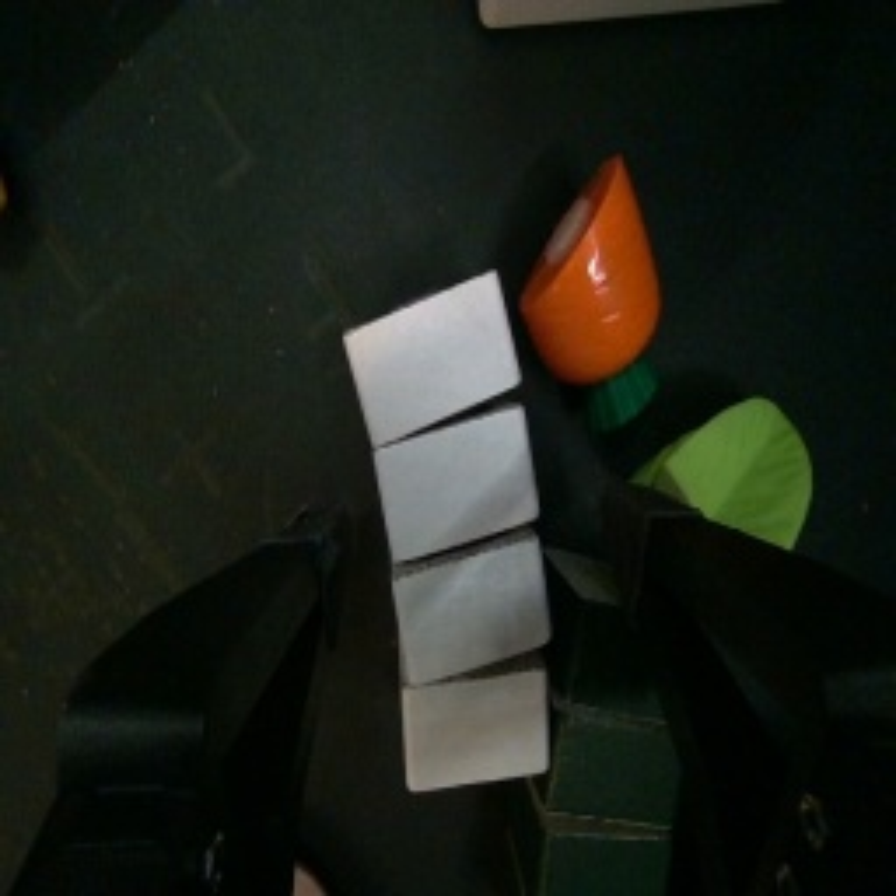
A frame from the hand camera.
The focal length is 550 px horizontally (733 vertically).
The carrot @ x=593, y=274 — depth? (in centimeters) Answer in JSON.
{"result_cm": 14.0}
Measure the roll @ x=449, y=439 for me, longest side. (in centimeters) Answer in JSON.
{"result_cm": 3.6}
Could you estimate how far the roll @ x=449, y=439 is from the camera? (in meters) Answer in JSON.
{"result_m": 0.134}
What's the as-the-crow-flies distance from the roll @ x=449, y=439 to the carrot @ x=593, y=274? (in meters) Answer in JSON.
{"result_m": 0.048}
